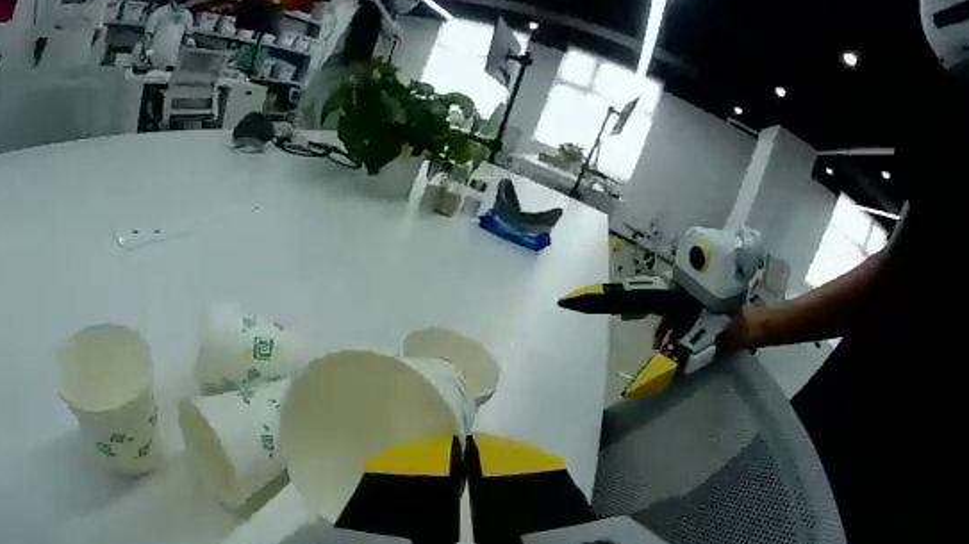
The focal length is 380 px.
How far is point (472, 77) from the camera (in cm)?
547.4
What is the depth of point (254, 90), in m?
2.594
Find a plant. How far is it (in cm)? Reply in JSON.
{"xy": [393, 118], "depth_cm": 72.8}
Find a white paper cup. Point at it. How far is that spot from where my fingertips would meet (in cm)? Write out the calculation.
Where the fingertips would meet: pixel (453, 402), depth ~ 12.4 cm
White paper cup: pixel (464, 354), depth ~ 26.7 cm
Forward = object depth - fingertip depth = 26.7 - 12.4 = 14.3 cm
Right of the fingertips ~ 0.6 cm
Down from the fingertips ~ 2.0 cm
Straight-line distance = sqrt(forward**2 + right**2 + down**2) = sqrt(14.3**2 + 0.6**2 + 2.0**2) = 14.5 cm
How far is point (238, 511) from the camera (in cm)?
17.1
